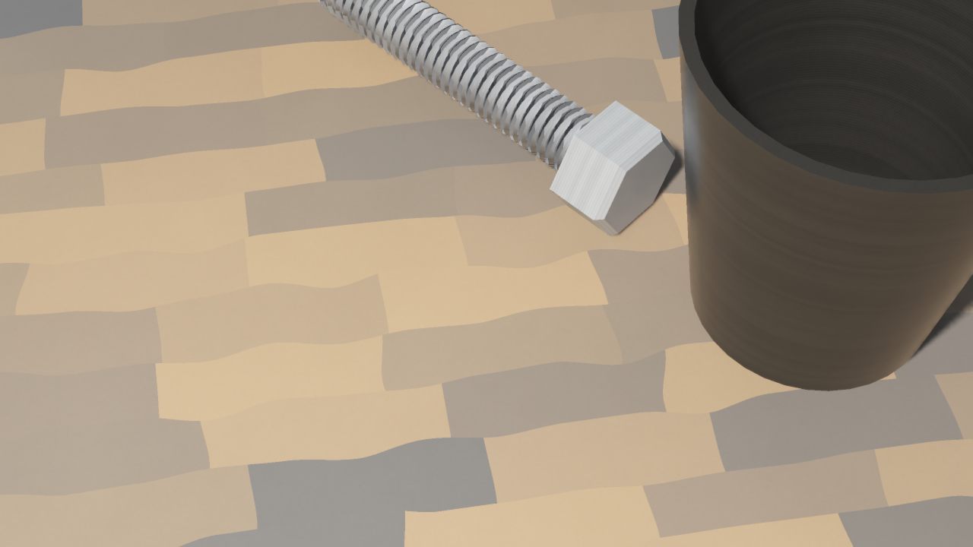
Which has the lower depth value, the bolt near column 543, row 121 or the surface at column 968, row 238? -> The surface at column 968, row 238
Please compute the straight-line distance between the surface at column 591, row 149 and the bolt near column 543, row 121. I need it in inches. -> 0.8 inches
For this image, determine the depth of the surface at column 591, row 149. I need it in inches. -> 14.1 inches
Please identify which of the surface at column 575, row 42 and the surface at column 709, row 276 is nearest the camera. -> The surface at column 709, row 276
